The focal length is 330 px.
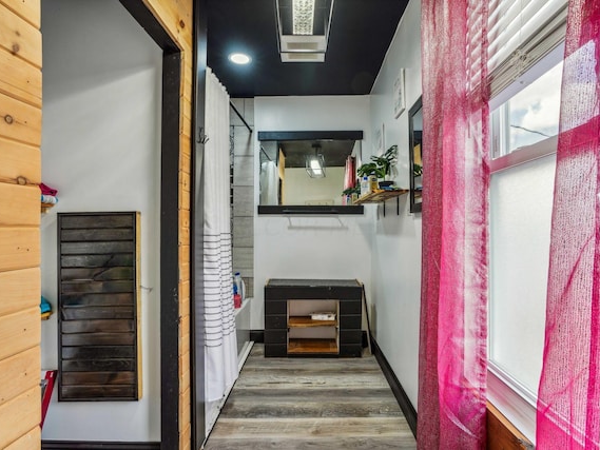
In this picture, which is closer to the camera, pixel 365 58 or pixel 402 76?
pixel 402 76

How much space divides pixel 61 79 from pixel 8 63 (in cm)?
120

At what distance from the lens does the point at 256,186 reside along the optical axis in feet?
10.9

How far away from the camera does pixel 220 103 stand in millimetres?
2121

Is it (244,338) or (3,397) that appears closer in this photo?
(3,397)

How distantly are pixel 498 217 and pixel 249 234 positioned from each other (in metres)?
2.49

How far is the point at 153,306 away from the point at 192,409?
21.9 inches

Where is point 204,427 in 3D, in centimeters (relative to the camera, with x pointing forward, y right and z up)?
(178, -51, -109)

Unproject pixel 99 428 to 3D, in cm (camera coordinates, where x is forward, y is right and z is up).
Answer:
(168, -100, -102)

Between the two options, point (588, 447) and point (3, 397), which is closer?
point (588, 447)

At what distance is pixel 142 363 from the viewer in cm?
165

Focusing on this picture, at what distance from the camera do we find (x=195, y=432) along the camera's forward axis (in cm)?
167

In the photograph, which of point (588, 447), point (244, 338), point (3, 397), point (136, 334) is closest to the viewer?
point (588, 447)

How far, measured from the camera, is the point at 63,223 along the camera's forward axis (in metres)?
1.66

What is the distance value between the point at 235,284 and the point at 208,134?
1525 millimetres

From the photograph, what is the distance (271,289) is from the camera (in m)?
2.88

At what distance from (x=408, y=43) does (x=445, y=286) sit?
1615mm

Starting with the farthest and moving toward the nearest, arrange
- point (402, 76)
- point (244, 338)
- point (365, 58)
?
point (244, 338)
point (365, 58)
point (402, 76)

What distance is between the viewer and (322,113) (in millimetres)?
3306

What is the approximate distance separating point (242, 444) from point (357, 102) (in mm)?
3013

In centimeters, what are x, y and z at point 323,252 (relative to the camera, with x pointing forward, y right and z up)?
(329, 24, -28)

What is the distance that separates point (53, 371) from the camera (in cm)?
168

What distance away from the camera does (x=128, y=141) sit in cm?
166
